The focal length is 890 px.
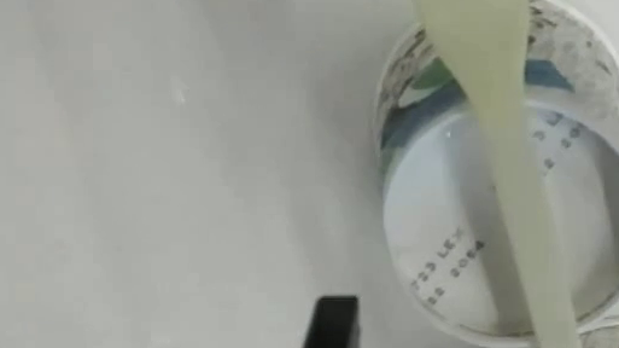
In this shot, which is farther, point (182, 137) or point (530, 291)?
point (182, 137)

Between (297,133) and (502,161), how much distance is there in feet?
0.45

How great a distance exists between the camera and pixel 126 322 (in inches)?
13.72

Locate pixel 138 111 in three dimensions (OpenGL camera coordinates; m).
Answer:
(-0.059, 0.021, -0.325)

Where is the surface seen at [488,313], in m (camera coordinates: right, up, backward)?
(0.042, -0.033, -0.205)

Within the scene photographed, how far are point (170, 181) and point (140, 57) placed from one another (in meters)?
0.04

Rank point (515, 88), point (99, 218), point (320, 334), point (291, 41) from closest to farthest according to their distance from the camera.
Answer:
point (320, 334) → point (515, 88) → point (291, 41) → point (99, 218)

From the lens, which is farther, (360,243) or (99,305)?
(99,305)

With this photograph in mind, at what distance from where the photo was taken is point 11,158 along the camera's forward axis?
13.34 inches

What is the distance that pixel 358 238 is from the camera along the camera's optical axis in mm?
322

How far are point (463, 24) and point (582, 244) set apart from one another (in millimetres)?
56

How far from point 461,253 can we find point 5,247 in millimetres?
210

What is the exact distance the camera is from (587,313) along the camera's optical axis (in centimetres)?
19.9

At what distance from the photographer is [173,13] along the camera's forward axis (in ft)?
1.03

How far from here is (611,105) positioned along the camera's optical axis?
0.21 m

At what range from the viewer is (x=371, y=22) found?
30.1cm

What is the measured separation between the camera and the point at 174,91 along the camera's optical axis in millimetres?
321

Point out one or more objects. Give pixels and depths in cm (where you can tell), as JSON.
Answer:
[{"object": "speckled cup", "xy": [596, 58]}, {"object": "pale beige fork", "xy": [523, 197], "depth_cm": 19.0}]
